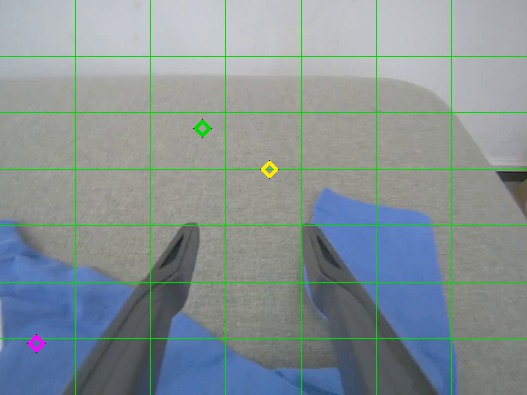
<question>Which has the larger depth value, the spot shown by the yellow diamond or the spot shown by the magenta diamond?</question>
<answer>the spot shown by the yellow diamond</answer>
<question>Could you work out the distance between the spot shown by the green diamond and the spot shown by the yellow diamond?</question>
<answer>8.9 cm</answer>
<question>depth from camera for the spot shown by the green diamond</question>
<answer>28.4 cm</answer>
